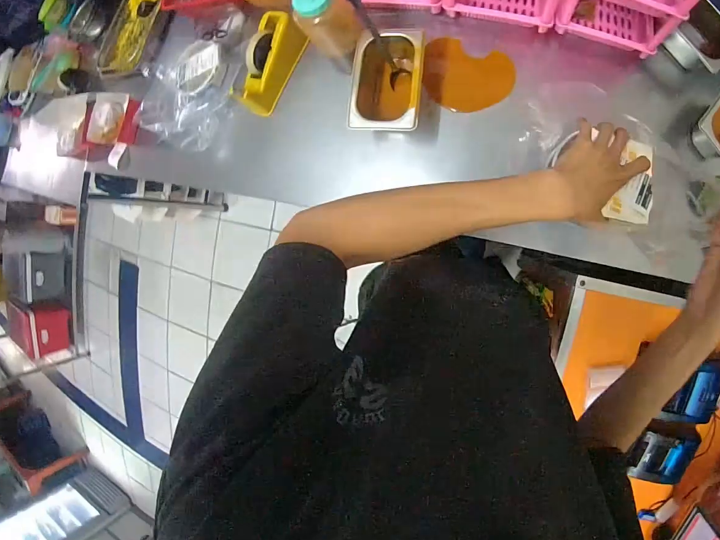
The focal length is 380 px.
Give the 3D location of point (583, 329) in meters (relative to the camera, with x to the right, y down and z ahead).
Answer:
(0.383, 0.109, 0.569)

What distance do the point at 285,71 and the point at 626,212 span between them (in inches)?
24.51

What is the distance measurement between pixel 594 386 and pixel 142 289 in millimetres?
2117

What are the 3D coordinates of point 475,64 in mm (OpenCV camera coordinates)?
(197, -367, 579)

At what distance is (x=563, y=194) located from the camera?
1.040ft

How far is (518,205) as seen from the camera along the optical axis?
0.32m

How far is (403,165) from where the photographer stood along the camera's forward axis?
2.008ft

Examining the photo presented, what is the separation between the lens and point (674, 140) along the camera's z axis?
50.4 cm

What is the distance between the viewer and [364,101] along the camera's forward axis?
606 mm

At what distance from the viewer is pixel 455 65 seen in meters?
0.59

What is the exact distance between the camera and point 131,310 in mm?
1931

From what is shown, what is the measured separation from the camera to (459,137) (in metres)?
0.59

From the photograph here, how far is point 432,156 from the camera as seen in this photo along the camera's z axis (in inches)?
23.59

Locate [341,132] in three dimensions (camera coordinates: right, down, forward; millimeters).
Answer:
(-37, -246, 651)

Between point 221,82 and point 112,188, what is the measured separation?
84.0 centimetres

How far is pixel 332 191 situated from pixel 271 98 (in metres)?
0.22

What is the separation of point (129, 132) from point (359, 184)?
2.119ft
